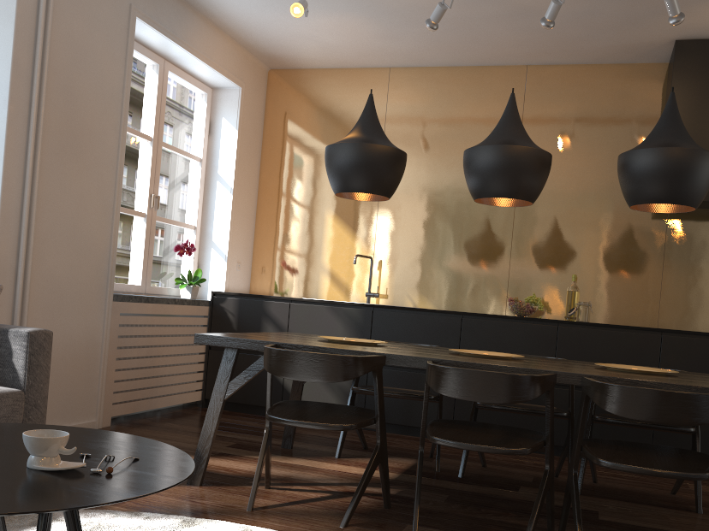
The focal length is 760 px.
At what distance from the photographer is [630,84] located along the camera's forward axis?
5581 mm

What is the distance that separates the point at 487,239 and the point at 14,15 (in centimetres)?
352

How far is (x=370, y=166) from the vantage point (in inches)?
143

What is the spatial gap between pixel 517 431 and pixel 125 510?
5.21 ft

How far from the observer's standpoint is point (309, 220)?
6.26 meters

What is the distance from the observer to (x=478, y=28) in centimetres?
518

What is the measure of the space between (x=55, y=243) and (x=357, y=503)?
2.23 metres

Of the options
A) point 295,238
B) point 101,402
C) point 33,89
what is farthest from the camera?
point 295,238

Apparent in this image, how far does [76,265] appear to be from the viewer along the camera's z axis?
13.9 feet

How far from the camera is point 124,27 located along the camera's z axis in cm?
456

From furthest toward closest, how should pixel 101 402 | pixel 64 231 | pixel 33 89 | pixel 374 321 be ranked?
pixel 374 321
pixel 101 402
pixel 64 231
pixel 33 89

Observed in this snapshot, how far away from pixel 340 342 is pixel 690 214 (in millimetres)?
3069

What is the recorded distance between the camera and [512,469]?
14.2ft

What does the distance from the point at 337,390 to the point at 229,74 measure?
2.51 meters

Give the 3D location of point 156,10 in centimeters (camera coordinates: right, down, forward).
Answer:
(-125, -160, 486)

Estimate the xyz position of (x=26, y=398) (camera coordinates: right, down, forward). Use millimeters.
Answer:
(-1363, 551, 3108)

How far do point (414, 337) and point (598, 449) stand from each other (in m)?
2.42

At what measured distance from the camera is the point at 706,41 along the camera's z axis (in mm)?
5008

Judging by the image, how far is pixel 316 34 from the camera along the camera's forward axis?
5.56 meters

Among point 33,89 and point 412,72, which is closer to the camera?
point 33,89

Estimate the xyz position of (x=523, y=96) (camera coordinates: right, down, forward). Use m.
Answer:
(1.27, -1.27, 5.81)

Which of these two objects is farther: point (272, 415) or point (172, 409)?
point (172, 409)

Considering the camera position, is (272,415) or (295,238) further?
(295,238)
